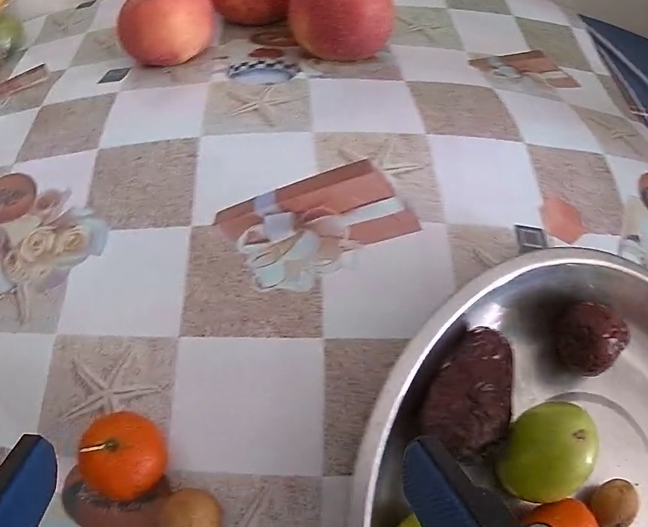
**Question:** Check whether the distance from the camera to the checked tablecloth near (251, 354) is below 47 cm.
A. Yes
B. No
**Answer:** A.

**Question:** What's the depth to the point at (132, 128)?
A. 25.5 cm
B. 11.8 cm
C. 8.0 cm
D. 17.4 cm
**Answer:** A.

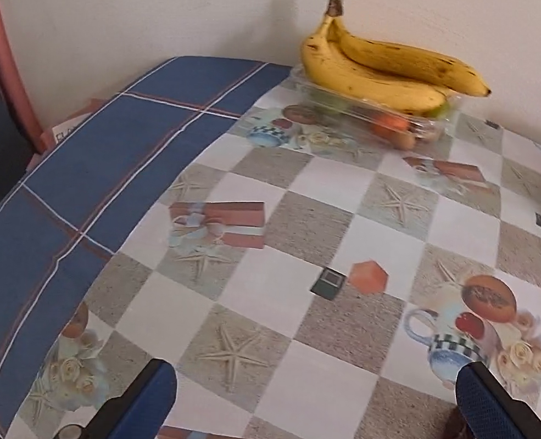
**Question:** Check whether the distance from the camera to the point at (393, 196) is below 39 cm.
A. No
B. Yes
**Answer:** B.

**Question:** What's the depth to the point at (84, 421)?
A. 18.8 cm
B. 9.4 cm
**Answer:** A.

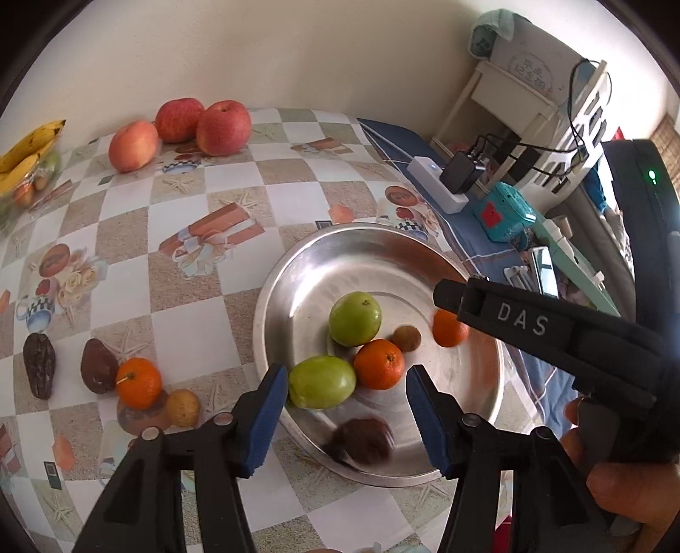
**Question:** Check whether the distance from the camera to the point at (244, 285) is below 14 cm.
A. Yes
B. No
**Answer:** B.

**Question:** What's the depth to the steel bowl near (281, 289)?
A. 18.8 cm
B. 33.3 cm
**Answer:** A.

